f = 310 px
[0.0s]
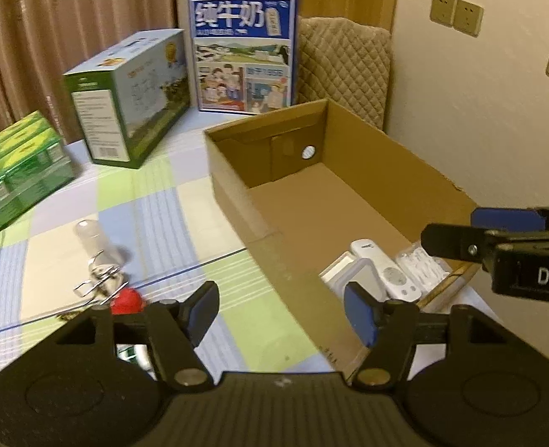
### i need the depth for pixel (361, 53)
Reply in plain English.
The distance between the lens and pixel (361, 53) is 0.77 m.

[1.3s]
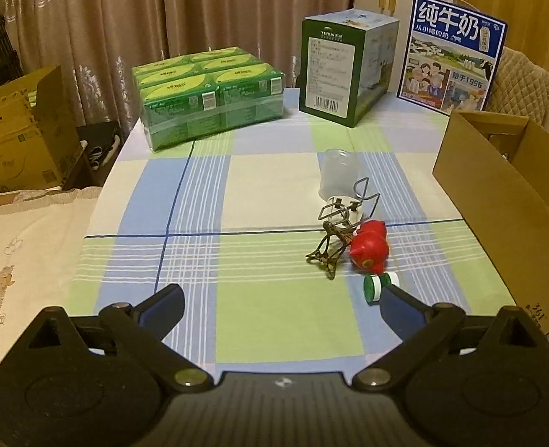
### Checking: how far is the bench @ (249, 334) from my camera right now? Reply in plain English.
From the viewpoint of this photo, the bench @ (249, 334) is 0.31 m away.

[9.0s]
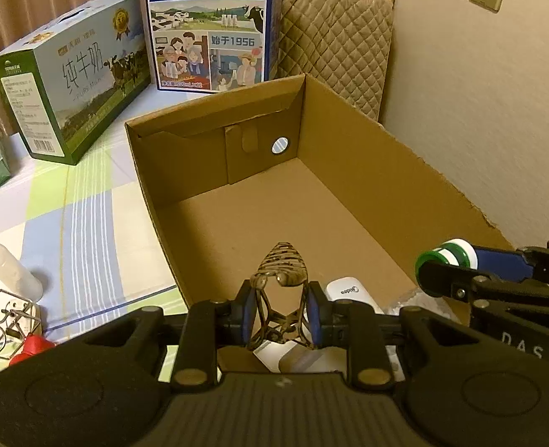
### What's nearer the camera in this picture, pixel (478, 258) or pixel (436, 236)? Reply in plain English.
Pixel (478, 258) and pixel (436, 236) differ in depth, and the closer of them is pixel (478, 258).

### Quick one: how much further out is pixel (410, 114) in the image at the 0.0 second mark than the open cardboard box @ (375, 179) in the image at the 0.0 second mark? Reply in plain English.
The depth of pixel (410, 114) in the image at the 0.0 second mark exceeds that of the open cardboard box @ (375, 179) in the image at the 0.0 second mark by 0.46 m.

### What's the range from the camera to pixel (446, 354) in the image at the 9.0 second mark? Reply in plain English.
From the lens, pixel (446, 354) in the image at the 9.0 second mark is about 0.06 m away.

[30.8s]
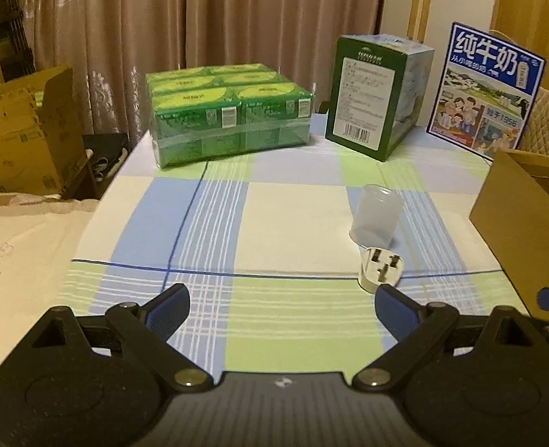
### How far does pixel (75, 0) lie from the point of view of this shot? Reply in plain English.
Along the camera's viewing axis, pixel (75, 0) is 1.00 m out.

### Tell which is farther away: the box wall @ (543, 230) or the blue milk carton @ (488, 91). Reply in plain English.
Seen from the camera, of the box wall @ (543, 230) and the blue milk carton @ (488, 91) the further one is the blue milk carton.

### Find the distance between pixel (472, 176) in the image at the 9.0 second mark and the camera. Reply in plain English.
In camera coordinates, pixel (472, 176) in the image at the 9.0 second mark has a depth of 0.70 m.

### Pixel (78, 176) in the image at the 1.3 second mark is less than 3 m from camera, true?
yes

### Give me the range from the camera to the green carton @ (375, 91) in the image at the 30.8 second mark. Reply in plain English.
Looking through the camera, the green carton @ (375, 91) in the image at the 30.8 second mark is about 0.47 m away.

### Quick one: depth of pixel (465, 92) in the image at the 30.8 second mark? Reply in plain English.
The distance from the camera to pixel (465, 92) in the image at the 30.8 second mark is 0.56 m.

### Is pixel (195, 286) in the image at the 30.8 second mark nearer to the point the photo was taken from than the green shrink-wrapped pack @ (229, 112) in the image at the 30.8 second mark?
yes

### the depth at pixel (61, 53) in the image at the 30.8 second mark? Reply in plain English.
The estimated depth of pixel (61, 53) in the image at the 30.8 second mark from the camera is 1.17 m.

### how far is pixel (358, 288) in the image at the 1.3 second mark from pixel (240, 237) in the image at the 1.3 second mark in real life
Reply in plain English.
Taking depth into account, pixel (240, 237) in the image at the 1.3 second mark and pixel (358, 288) in the image at the 1.3 second mark are 0.16 m apart.

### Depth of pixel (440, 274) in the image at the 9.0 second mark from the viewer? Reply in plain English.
Along the camera's viewing axis, pixel (440, 274) in the image at the 9.0 second mark is 0.16 m out.

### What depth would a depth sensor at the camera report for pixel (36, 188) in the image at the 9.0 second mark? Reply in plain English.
The camera is separated from pixel (36, 188) in the image at the 9.0 second mark by 0.38 m.

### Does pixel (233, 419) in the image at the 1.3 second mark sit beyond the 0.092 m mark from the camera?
no

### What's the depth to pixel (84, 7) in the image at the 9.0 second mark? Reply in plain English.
The depth of pixel (84, 7) in the image at the 9.0 second mark is 0.38 m.

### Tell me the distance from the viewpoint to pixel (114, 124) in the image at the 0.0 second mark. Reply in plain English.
In camera coordinates, pixel (114, 124) in the image at the 0.0 second mark has a depth of 0.48 m.

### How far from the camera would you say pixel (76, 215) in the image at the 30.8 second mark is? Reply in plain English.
Looking through the camera, pixel (76, 215) in the image at the 30.8 second mark is about 0.77 m away.

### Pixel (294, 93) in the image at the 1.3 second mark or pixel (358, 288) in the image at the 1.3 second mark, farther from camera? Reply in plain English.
Given pixel (294, 93) in the image at the 1.3 second mark and pixel (358, 288) in the image at the 1.3 second mark, the farther one from the lens is pixel (294, 93) in the image at the 1.3 second mark.

